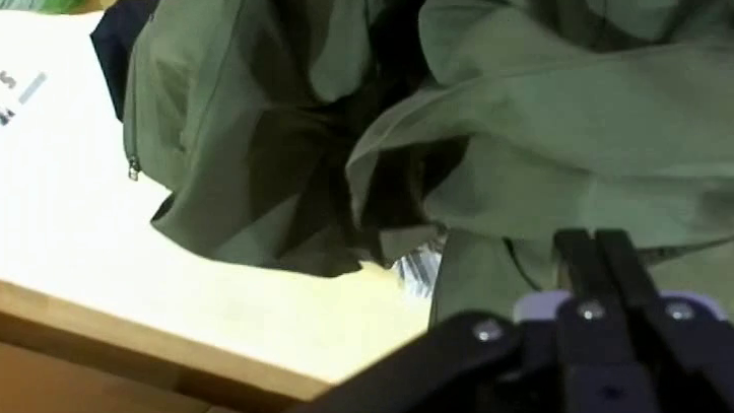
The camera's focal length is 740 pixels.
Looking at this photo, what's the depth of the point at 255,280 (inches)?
31.1 inches

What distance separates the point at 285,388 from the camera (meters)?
1.331 meters

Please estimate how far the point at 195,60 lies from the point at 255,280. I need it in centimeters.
42.0 centimeters

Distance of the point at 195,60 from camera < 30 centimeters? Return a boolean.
false

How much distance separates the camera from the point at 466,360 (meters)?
0.112 meters

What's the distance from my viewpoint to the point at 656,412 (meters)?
0.090 meters

